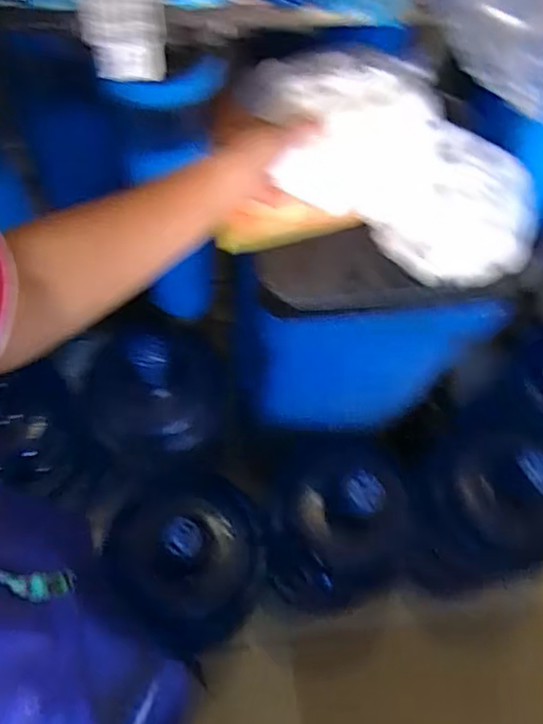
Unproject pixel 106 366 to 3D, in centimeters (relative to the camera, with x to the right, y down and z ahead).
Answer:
(-27.8, 0.6, 107.5)

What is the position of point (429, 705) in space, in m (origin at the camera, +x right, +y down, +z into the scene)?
(0.297, 0.641, 1.254)

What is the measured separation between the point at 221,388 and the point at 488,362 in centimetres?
54.1

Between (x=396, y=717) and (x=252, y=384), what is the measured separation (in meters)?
0.704

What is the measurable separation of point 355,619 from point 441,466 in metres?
0.447

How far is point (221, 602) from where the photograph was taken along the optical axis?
0.996 meters

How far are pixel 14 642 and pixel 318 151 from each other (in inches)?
19.82

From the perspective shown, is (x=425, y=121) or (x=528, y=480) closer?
(x=425, y=121)

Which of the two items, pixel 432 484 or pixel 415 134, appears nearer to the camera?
pixel 415 134

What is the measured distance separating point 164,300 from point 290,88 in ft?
1.596

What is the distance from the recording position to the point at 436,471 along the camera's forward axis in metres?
1.025

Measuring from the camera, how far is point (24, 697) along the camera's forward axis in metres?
0.266

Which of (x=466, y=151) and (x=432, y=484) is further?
(x=432, y=484)

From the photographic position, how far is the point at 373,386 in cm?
103.7

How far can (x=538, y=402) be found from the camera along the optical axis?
118.6cm

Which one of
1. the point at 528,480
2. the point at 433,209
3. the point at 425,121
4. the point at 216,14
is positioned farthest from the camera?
the point at 528,480

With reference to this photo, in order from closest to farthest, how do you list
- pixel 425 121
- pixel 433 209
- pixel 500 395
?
pixel 425 121 → pixel 433 209 → pixel 500 395

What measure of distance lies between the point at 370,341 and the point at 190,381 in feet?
0.991

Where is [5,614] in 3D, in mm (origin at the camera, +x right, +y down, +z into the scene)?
(-107, 101, 263)

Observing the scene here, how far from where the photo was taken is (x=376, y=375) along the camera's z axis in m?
1.031

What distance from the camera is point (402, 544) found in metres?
1.052

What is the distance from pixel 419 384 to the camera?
101.9cm

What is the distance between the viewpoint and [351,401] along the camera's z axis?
104.9cm
